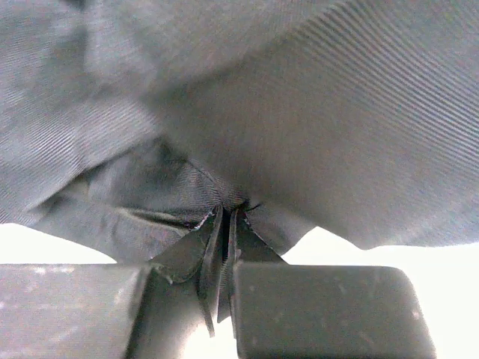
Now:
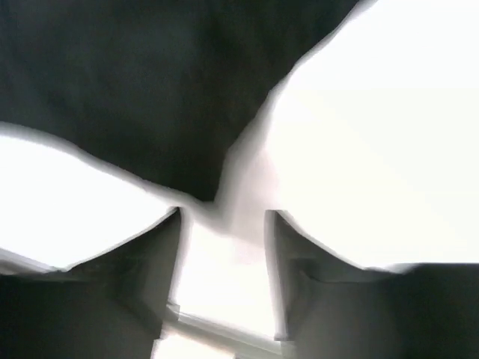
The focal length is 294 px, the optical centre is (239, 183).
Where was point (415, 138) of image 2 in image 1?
out of view
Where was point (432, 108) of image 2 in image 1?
out of view
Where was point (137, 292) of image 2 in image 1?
on the gripper
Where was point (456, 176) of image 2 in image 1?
out of view
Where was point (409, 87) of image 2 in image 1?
out of view
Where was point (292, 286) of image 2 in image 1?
on the gripper
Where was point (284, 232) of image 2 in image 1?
on the gripper
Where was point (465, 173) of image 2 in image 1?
out of view
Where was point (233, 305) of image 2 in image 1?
out of view
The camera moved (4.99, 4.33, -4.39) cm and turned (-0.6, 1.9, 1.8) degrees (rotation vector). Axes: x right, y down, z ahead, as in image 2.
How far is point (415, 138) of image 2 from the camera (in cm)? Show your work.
Same point in image 1: out of view, so can't triangulate
Depth by eye ≈ 19.1 cm
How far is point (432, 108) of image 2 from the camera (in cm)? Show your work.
Same point in image 1: out of view, so can't triangulate
Depth by eye ≈ 18.3 cm
